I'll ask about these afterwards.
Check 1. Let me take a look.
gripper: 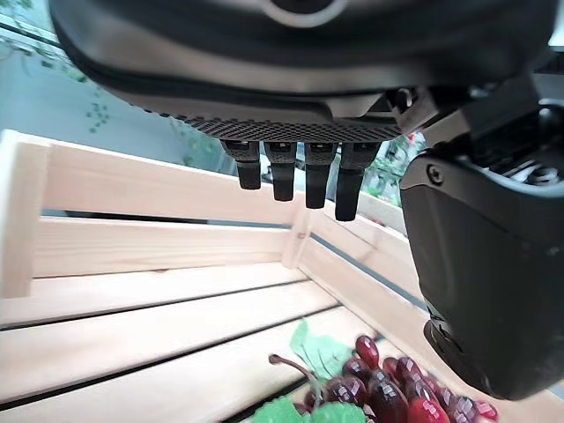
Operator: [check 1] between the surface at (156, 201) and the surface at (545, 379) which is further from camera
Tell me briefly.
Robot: Probably the surface at (156, 201).
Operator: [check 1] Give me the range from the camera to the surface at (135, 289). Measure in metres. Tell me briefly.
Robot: Looks like 0.295 m.
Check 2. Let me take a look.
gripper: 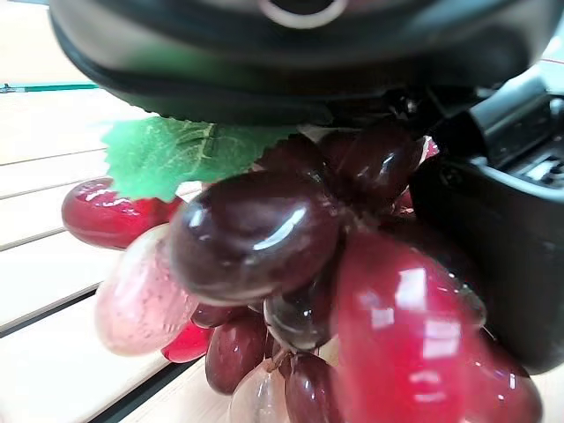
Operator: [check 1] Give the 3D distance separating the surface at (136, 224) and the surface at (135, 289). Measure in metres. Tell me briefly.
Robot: That's roughly 0.073 m.
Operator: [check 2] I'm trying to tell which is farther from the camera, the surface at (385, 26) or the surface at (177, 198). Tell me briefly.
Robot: The surface at (177, 198), by depth.
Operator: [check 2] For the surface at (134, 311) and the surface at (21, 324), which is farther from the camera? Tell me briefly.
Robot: Looks like the surface at (21, 324).
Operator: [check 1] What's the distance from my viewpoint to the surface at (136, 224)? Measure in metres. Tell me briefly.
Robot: I'd estimate 0.311 m.
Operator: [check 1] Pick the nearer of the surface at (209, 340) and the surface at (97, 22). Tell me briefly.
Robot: The surface at (97, 22).
